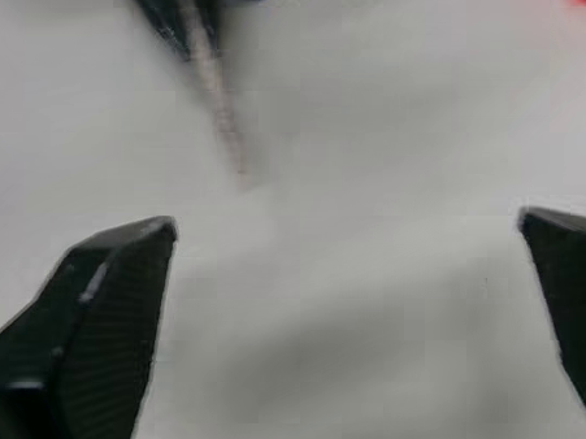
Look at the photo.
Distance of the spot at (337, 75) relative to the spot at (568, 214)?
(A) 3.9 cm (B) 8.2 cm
B

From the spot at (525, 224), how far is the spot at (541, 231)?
0.5 cm.

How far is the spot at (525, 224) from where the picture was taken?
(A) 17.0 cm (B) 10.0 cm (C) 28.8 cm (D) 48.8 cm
B

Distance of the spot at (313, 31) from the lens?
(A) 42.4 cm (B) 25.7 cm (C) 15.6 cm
C

